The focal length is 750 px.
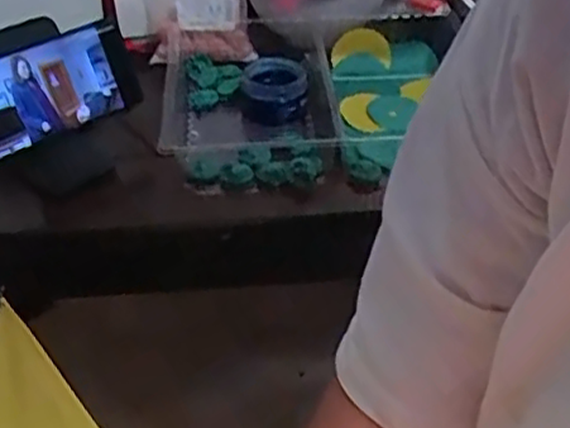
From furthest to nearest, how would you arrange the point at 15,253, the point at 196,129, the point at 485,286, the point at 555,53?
the point at 196,129 → the point at 15,253 → the point at 485,286 → the point at 555,53

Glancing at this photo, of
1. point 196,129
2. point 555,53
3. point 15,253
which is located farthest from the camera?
point 196,129

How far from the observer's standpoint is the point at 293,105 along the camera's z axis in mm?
667

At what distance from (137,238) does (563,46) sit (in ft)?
1.35

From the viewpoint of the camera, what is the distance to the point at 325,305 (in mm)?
1047

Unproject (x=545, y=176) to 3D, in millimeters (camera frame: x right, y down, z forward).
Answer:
(84, -12, 241)

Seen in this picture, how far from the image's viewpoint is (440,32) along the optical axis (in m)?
0.74

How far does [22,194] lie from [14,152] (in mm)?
37

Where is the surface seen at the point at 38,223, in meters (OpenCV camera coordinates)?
(-0.203, 0.008, 0.611)

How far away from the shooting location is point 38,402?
36.1 centimetres

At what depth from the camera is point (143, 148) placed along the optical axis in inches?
26.52

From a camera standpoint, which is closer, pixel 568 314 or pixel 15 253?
pixel 568 314

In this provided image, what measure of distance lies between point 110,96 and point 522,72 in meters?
0.44

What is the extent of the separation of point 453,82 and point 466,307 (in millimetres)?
87

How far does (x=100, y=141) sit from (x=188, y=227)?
0.12 m

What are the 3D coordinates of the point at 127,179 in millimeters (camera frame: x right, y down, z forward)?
(-142, -31, 667)

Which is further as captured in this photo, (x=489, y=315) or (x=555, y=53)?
(x=489, y=315)

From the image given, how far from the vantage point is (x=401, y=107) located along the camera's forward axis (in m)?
0.68

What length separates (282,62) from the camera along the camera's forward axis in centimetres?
70.6

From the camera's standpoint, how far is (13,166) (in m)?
0.58

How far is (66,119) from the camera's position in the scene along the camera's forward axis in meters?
0.59

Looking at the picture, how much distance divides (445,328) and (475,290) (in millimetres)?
24

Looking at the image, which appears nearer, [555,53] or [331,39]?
[555,53]
